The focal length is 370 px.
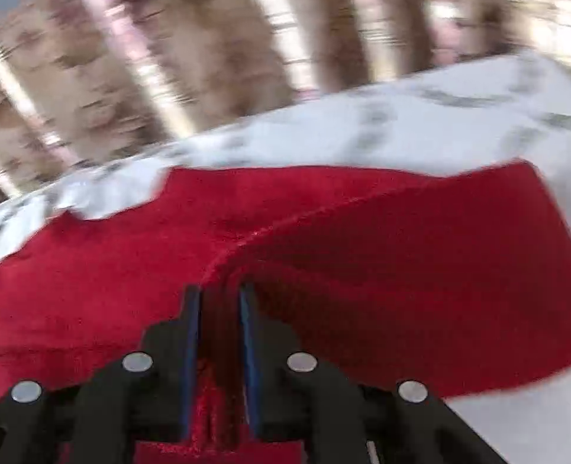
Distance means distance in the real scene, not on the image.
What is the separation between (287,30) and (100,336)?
388 millimetres

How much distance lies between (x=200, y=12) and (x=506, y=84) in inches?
16.16

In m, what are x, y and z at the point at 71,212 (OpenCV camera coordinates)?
(-0.239, -0.019, 0.360)

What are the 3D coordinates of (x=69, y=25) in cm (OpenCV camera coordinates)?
(-32.6, -32.3, 42.6)

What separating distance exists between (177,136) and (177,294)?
14.01 inches

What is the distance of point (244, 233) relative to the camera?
0.870ft

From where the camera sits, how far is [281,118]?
1.205 ft

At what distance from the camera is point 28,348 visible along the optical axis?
0.234 m

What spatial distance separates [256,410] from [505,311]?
140 millimetres

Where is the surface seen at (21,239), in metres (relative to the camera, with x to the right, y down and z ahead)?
(-0.347, 0.018, 0.392)

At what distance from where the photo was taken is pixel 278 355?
3.32 inches

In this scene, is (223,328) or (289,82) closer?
(223,328)

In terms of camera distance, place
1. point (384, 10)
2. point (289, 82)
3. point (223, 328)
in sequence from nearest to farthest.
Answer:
point (223, 328), point (384, 10), point (289, 82)

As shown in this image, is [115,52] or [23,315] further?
[115,52]

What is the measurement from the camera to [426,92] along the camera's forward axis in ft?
1.053

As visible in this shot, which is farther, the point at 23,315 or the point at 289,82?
the point at 289,82

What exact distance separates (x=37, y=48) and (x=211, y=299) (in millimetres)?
548

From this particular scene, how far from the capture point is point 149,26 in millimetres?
376

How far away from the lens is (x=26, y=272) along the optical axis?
0.951 feet

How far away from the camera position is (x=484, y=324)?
150 millimetres

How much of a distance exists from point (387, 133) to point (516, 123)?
0.121 meters

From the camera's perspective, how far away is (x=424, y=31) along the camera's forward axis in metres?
0.420

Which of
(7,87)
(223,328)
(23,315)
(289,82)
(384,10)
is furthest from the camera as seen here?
(289,82)
